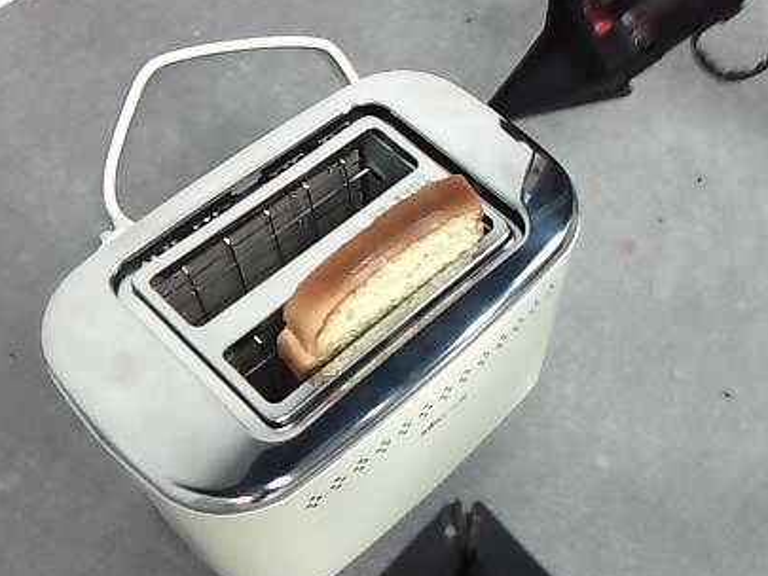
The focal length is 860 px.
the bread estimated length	10.9 centimeters.
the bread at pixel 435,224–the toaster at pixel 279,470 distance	12.1 centimeters.
